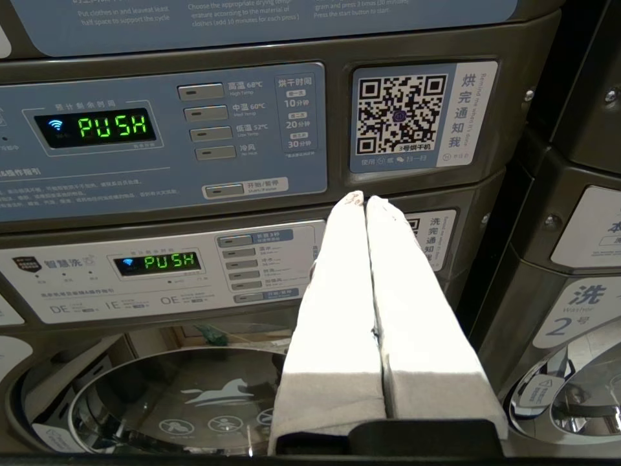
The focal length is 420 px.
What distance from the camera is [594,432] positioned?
81.2 cm

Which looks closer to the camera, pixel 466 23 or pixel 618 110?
pixel 466 23

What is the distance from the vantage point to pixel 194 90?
274mm

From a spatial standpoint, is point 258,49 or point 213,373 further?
point 213,373

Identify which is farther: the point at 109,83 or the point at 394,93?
the point at 394,93

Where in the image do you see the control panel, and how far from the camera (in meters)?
[119, 142], 0.297 meters

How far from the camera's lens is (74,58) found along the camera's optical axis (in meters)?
0.256

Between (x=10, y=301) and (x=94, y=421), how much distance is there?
31.1 centimetres

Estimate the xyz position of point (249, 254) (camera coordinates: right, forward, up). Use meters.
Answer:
(-0.055, 0.387, -0.019)

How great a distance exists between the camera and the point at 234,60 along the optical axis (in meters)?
0.264

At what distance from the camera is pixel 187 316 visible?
1.460ft

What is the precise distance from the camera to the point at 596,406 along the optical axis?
30.57 inches

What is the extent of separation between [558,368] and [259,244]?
529mm

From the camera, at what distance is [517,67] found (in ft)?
0.982

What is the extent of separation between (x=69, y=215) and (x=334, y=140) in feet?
0.708

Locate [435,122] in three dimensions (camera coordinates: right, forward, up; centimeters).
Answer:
(9.5, 31.8, 8.4)

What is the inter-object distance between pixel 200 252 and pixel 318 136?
0.153m

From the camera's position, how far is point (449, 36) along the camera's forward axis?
27.2cm
